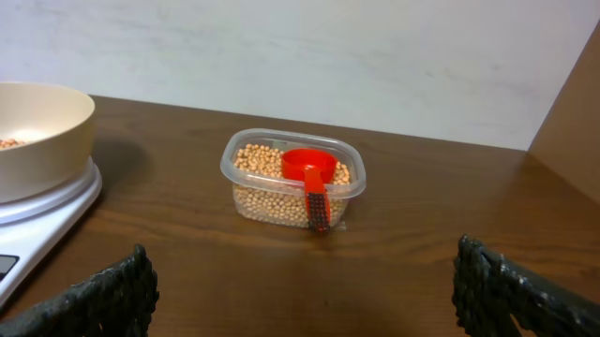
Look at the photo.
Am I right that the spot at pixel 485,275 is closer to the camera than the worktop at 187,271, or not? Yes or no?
yes
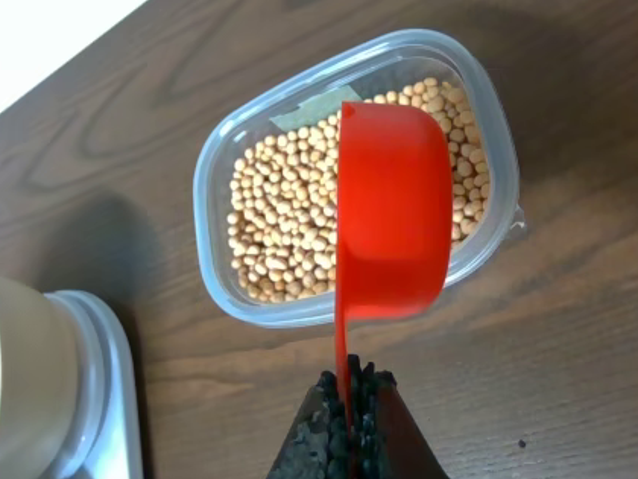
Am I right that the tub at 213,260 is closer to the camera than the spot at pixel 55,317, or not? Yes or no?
yes
